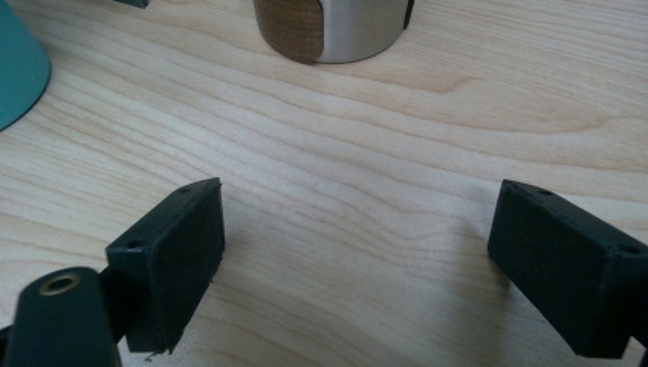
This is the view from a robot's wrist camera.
point (476, 130) distance from lens ... 12cm
the banded cup at (329, 31) depth estimate ... 12cm
point (589, 152) to the banded cup at (329, 31) straight line ... 10cm
sensor-to-point (90, 146) distance ... 12cm
point (144, 142) depth estimate ... 12cm
